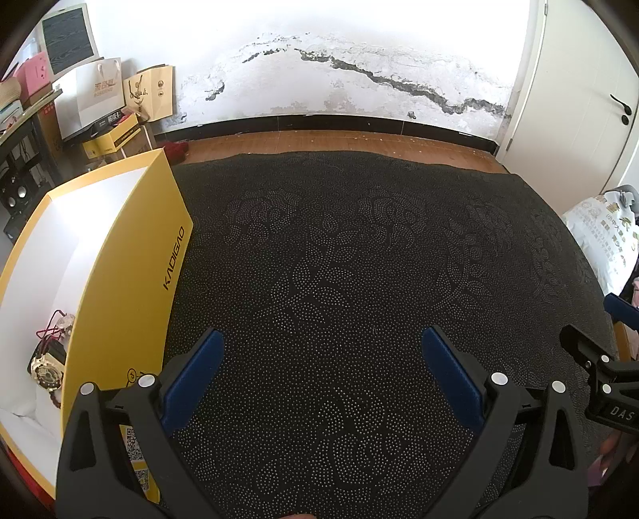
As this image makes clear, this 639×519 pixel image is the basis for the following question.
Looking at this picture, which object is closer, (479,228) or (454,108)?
(479,228)

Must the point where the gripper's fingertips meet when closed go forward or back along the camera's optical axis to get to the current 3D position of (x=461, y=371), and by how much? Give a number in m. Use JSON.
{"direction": "back", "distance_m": 0.062}

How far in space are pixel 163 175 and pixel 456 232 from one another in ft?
1.11

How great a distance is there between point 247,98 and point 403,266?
1.45m

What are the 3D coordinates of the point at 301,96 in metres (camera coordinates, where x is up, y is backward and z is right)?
(0.958, -1.216, -0.112)

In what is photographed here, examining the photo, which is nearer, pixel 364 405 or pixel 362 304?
pixel 364 405

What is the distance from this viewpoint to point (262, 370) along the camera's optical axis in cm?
18.0

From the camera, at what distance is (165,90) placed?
0.96m

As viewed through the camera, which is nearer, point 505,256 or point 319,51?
point 505,256

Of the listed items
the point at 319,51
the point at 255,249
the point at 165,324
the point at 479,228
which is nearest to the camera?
the point at 165,324

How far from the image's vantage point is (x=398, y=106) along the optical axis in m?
1.26

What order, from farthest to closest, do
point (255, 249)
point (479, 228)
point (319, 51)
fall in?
point (319, 51), point (479, 228), point (255, 249)

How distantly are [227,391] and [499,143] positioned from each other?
6.870 feet

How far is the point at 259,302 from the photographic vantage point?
0.711 feet

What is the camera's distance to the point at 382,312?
8.40 inches

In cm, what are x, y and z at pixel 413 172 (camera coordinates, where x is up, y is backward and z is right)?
(13.7, -35.3, 14.7)

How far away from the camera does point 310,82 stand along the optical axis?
1.15 meters

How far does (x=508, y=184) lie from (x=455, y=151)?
4.194 feet

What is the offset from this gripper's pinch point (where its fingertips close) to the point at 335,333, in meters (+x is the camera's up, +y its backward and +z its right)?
(-0.028, -0.071, 0.013)

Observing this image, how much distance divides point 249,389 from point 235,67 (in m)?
1.53

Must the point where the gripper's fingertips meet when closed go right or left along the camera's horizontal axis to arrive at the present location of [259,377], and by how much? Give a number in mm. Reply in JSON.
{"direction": "left", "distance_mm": 48}

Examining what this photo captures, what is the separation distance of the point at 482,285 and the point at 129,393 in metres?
0.30

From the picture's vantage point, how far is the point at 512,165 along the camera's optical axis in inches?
49.51

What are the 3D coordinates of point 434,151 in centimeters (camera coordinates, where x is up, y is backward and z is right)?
(67.7, -132.8, 72.1)

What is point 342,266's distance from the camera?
0.796 feet

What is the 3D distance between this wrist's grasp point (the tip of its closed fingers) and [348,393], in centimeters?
8.4

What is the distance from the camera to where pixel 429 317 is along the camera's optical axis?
210mm
